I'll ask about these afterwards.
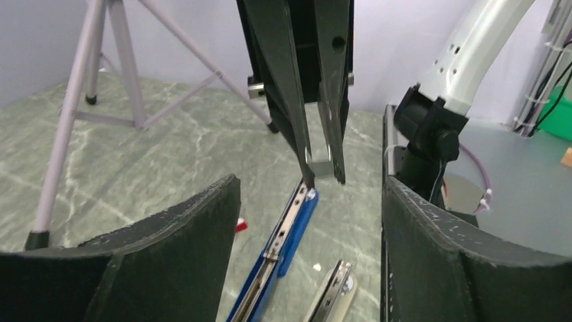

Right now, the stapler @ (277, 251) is 23.6 cm from the gripper tips.
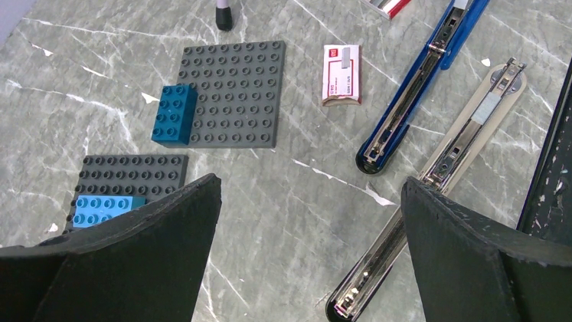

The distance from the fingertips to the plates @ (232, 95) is 24.9 cm.
